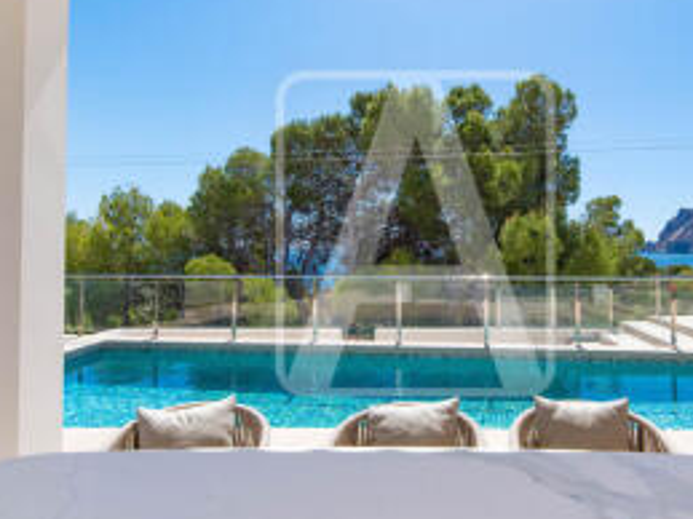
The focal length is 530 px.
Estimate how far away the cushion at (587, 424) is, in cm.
190.2
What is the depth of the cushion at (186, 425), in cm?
190.2
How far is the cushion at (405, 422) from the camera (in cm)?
190.2
